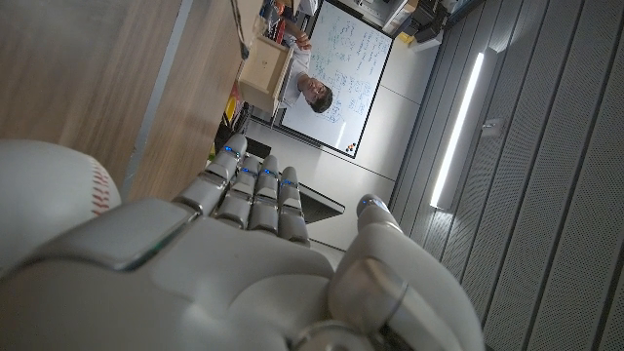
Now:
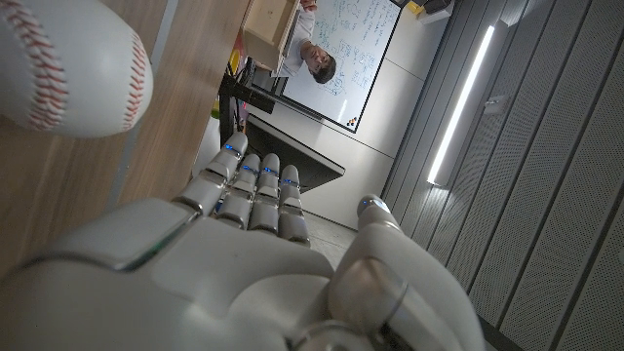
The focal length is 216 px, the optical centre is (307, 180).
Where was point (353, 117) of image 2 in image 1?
[352, 143]
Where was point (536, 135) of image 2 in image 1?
[537, 157]
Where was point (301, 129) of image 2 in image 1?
[301, 157]
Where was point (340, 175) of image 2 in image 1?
[340, 212]
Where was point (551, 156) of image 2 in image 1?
[554, 178]
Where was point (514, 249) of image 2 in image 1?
[527, 277]
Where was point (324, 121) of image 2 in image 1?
[323, 148]
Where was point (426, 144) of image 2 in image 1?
[426, 167]
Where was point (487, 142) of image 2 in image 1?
[487, 165]
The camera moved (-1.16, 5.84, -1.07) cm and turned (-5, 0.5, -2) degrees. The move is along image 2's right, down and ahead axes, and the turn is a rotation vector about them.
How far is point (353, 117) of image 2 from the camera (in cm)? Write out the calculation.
Match in image 1: (352, 143)
Lens distortion: small
With the camera's turn undone = (352, 143) rotated by (5, -0.5, 2) degrees = (352, 125)
Disparity in y = 125 − 117 = 8 px, too small to triangulate
Depth ≈ 207.6 cm
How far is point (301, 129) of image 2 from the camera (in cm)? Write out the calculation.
Match in image 1: (301, 157)
Lens distortion: small
With the camera's turn undone = (301, 157) rotated by (5, -0.5, 2) degrees = (300, 137)
Disparity in y = 137 − 129 = 8 px, too small to triangulate
Depth ≈ 217.5 cm
